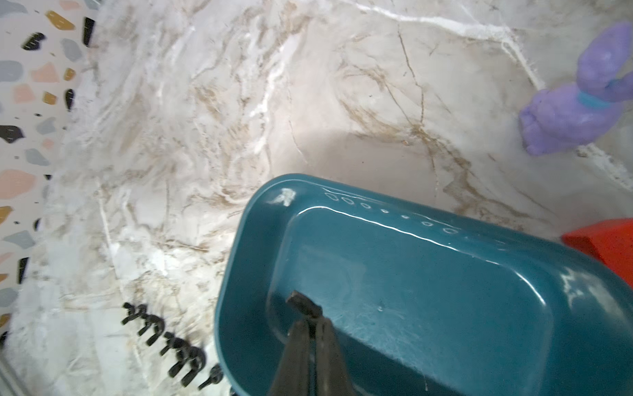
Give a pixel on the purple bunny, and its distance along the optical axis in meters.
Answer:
(577,111), 0.136 meters

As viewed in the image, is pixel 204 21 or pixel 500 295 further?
pixel 204 21

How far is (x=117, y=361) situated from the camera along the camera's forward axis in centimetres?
32.1

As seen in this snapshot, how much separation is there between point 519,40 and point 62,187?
27.79 inches

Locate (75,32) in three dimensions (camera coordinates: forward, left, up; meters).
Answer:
(0.485, 0.513, 0.328)

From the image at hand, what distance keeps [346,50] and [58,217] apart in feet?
1.893

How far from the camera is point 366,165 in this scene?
0.228 meters

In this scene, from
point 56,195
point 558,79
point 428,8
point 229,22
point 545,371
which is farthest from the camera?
point 56,195

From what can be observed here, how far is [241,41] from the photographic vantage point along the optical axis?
31.1cm

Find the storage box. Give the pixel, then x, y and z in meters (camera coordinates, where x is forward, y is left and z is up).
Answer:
[434,280], at (0.191, -0.097, -0.063)

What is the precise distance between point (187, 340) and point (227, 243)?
12.3 cm

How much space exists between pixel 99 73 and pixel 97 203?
23.9cm

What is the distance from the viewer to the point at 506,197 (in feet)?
0.604

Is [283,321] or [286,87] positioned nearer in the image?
[283,321]

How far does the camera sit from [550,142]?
6.48 inches

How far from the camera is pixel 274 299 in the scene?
0.237 meters

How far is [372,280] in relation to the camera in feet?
0.684

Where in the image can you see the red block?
(613,240)

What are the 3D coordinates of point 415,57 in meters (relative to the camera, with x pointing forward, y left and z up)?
(0.224, -0.095, 0.125)

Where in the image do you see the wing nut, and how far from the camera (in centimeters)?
[304,303], 9.0 centimeters

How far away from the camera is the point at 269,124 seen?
27.7 centimetres
